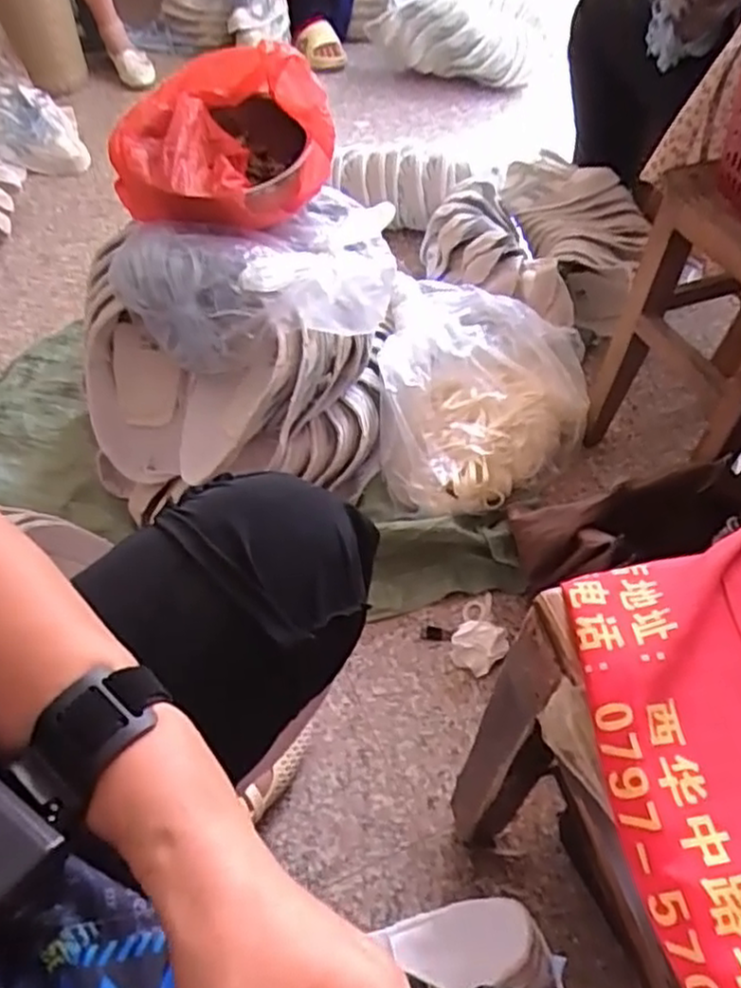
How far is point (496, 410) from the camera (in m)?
0.946
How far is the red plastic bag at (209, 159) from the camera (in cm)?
83.0
